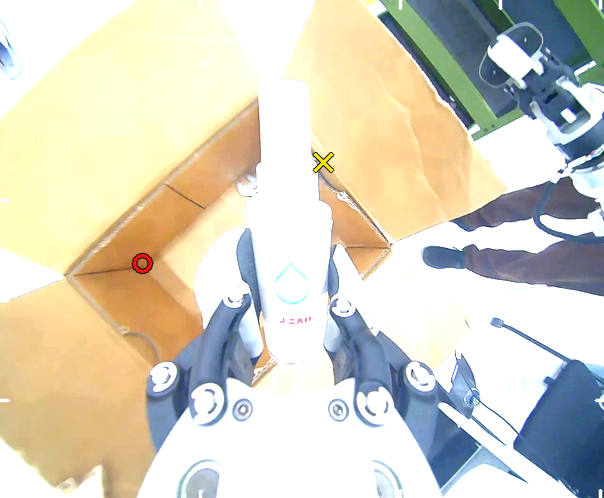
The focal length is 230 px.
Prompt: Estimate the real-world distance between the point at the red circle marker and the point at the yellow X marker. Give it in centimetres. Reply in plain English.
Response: My estimate is 33.3 centimetres.

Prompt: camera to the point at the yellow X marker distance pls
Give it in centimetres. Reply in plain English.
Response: I'd say 27.3 centimetres.

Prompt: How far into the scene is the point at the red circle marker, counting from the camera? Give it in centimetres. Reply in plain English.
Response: I'd say 37.1 centimetres.

